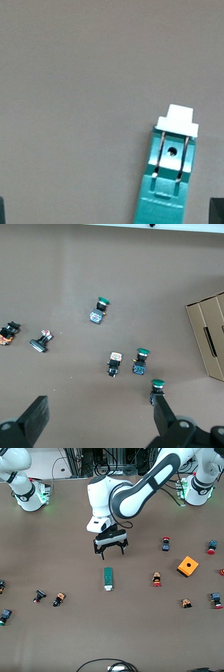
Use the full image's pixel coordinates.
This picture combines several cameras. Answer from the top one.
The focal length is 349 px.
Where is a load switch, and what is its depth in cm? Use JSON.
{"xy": [165, 197], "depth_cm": 31.4}
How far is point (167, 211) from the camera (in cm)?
31.0
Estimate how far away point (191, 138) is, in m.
0.320
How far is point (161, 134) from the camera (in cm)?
32.6
